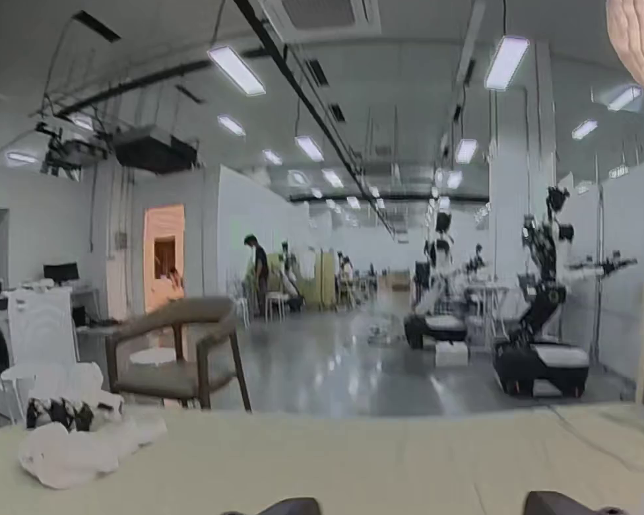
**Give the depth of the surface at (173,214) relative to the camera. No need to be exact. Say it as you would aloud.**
seven hundred fifty-seven centimetres

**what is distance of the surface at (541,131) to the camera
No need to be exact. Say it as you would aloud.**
five hundred thirty-five centimetres

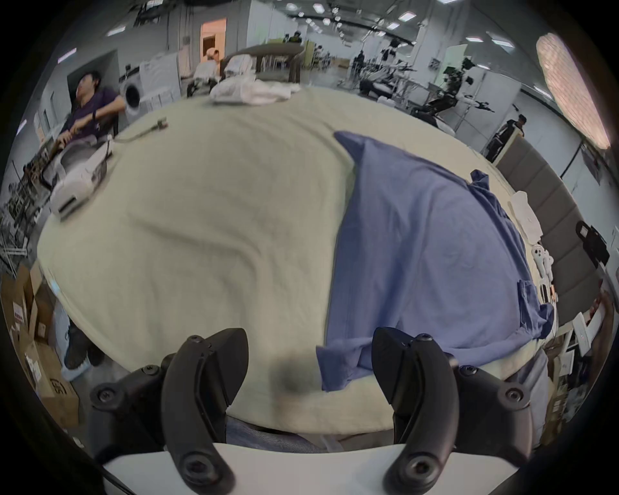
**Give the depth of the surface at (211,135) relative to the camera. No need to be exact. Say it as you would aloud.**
thirty-one centimetres

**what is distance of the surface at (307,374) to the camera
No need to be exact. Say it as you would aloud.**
fourteen centimetres

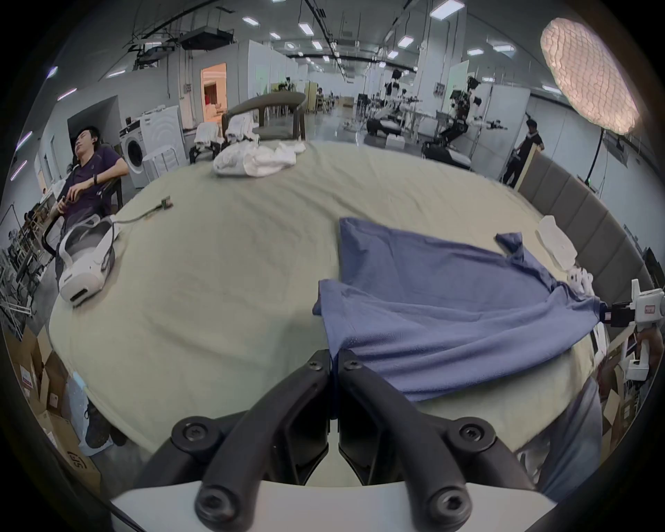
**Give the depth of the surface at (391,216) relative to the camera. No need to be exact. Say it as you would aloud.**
forty-two centimetres

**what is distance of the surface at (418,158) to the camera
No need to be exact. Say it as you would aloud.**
eighty-five centimetres

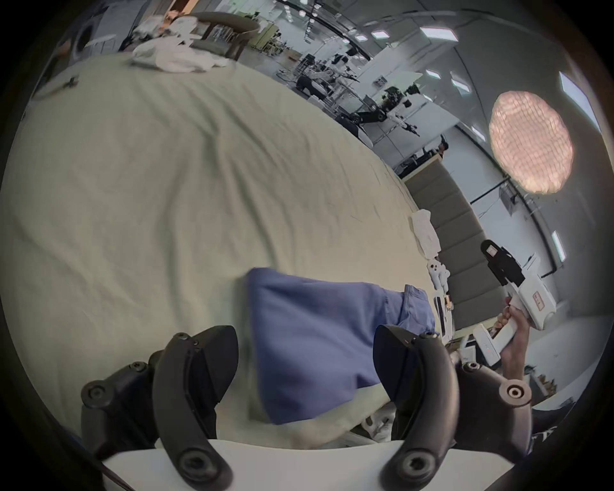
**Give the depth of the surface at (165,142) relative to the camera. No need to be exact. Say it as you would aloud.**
seventeen centimetres

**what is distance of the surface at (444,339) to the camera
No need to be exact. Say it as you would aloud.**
fifty-three centimetres

